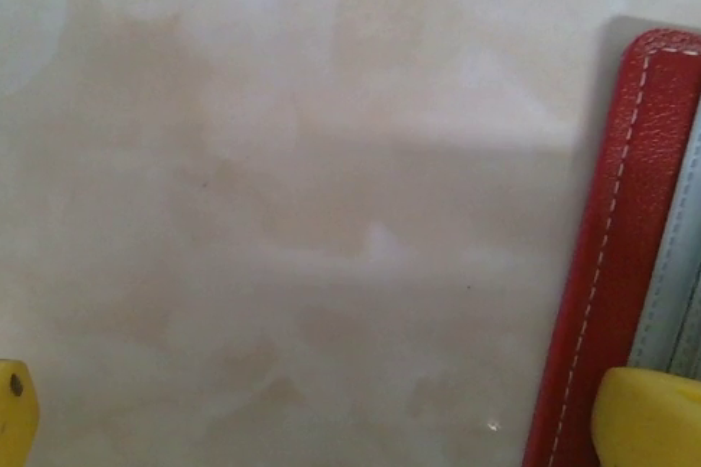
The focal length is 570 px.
required lateral move for the red folding card holder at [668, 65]:
right
depth of the red folding card holder (centimetres):
9.3
Up or down in image to aim the gripper at the red folding card holder:
up
